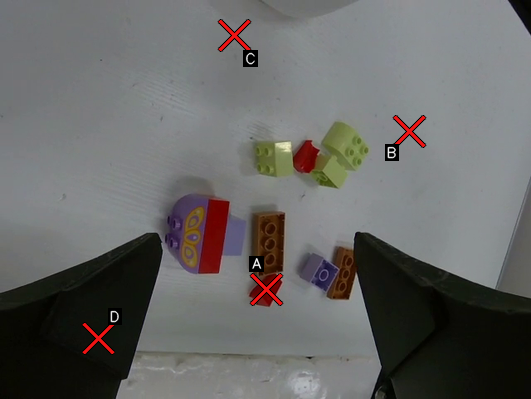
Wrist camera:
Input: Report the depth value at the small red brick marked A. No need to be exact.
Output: Approx. 0.33 metres
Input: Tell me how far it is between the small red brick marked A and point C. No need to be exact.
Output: Approx. 0.24 metres
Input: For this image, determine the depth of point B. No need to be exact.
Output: Approx. 0.43 metres
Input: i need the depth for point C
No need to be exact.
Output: Approx. 0.28 metres
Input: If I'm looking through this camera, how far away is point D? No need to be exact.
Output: Approx. 0.10 metres
